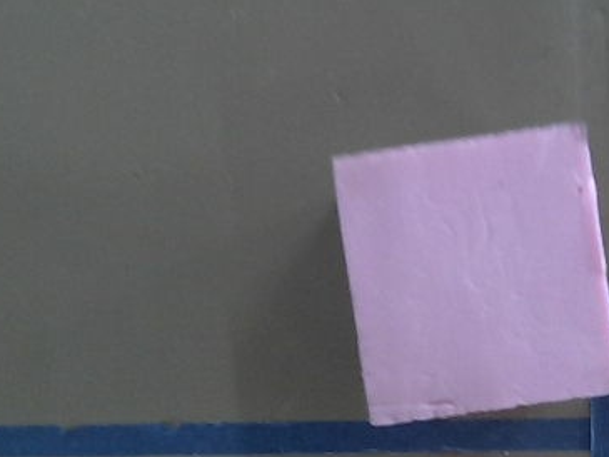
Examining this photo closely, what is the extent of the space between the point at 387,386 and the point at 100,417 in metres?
0.11

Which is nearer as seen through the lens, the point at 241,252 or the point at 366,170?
the point at 366,170

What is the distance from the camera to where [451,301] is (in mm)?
178

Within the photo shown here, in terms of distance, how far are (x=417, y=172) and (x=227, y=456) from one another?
0.370 ft

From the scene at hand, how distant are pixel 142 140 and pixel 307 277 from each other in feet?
0.22

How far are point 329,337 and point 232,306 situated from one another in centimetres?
3.2

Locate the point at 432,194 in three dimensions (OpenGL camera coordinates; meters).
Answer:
(0.030, 0.008, -0.180)

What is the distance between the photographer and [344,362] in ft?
0.78

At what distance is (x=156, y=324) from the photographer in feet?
0.80

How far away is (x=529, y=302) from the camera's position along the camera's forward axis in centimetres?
17.6

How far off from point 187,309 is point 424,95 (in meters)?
0.10

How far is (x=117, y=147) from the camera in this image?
0.823 feet

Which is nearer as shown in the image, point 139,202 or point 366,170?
point 366,170

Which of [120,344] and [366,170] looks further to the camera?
[120,344]

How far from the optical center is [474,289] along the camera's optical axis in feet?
0.58

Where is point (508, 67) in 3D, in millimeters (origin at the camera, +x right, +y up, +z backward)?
(64, 50, -240)

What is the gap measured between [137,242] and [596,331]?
0.14m

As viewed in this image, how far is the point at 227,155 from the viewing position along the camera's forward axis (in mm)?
247

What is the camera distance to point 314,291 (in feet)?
0.79

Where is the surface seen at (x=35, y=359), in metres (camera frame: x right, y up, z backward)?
(-0.083, -0.041, -0.248)

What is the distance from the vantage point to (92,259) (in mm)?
249
